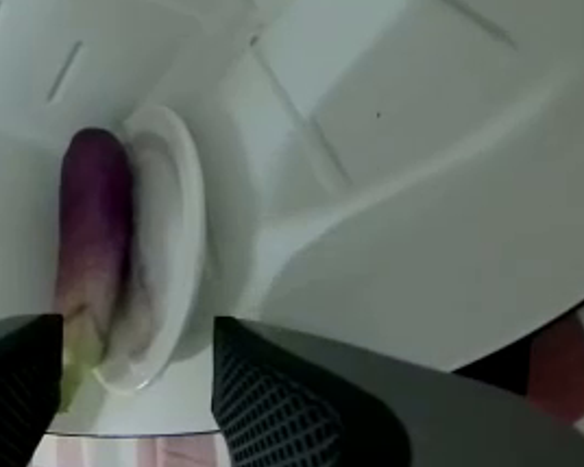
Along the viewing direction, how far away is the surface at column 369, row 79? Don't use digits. Five inches.
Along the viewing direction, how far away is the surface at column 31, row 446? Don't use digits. Three inches.
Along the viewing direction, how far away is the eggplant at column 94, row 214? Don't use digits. Six inches.
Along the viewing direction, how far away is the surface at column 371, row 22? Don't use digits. Five inches.
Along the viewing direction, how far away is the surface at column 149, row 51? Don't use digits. Seven inches.
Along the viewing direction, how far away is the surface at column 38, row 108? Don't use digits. Seven inches.
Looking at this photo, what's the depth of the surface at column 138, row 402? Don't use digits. Seven inches.
